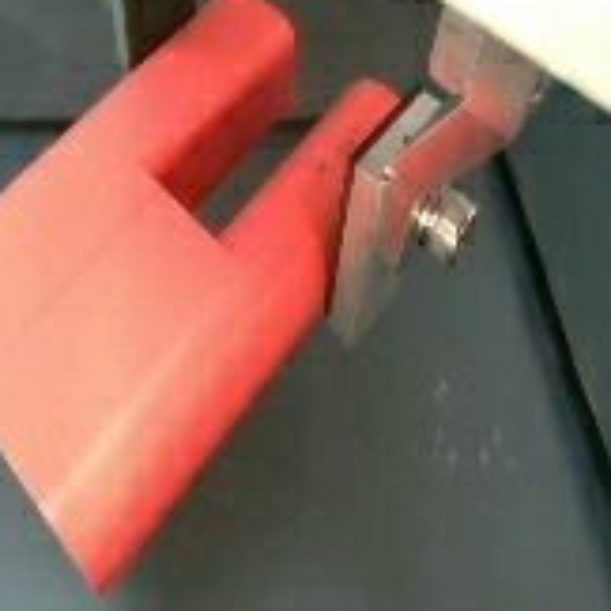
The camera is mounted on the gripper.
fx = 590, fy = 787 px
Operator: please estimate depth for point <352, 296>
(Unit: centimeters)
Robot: 12.9 centimetres
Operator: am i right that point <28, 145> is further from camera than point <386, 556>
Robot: yes
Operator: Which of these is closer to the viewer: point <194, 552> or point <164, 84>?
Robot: point <164, 84>
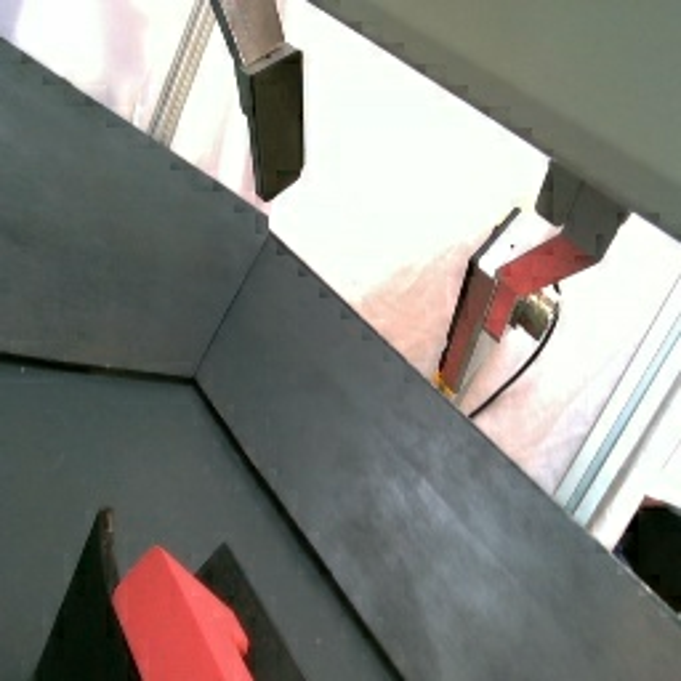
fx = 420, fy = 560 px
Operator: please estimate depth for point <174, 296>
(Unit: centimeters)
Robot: 47.5 centimetres
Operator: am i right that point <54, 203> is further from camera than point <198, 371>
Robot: no
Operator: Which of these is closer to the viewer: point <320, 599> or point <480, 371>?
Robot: point <320, 599>
